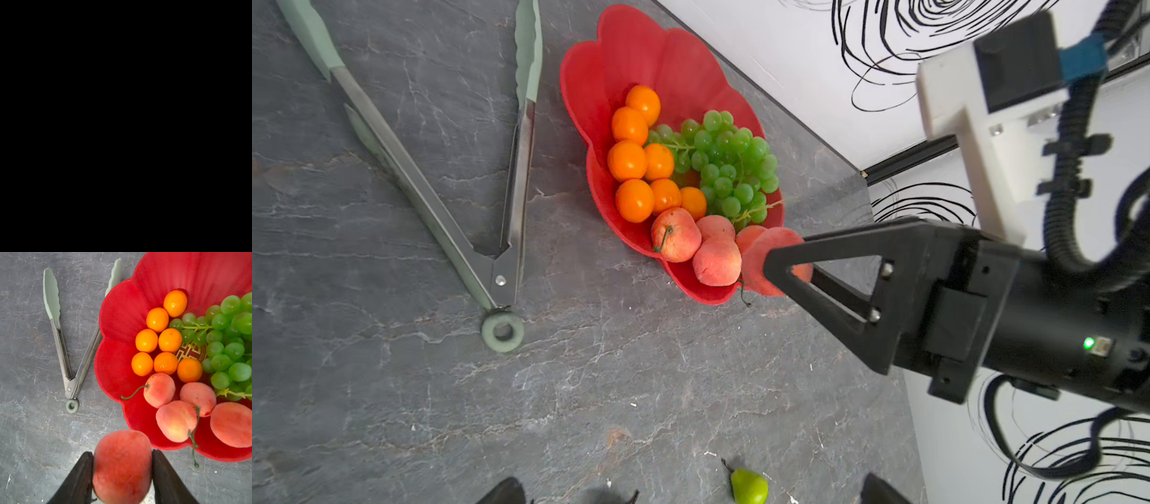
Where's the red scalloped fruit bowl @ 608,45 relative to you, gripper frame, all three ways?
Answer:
65 mm to the left, 120 mm up, 278 mm forward
